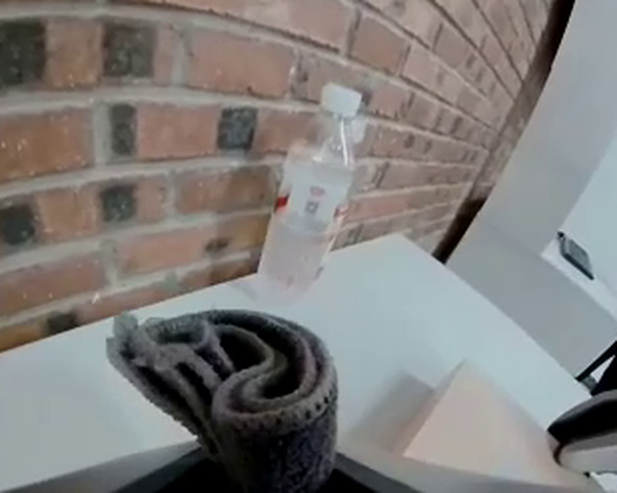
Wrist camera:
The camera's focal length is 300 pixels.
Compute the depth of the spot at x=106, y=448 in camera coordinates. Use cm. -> About 16.0 cm
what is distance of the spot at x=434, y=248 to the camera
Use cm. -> About 111.3 cm
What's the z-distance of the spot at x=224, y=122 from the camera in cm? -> About 26.2 cm
